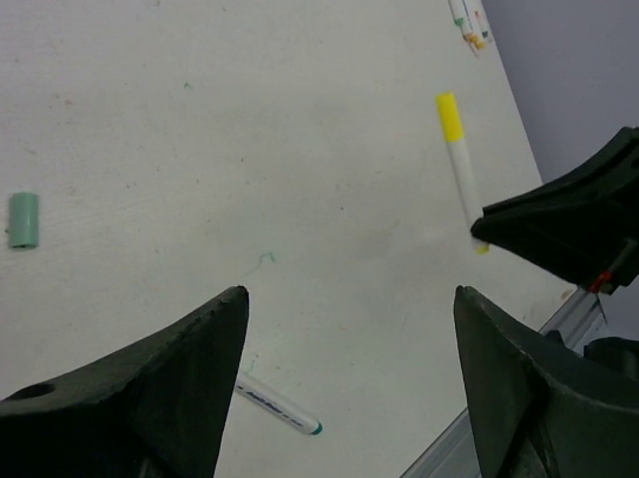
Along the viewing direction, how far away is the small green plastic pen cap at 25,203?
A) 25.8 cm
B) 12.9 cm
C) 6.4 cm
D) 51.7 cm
A
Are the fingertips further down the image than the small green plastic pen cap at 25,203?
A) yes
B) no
A
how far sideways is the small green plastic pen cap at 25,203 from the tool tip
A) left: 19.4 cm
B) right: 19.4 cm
A
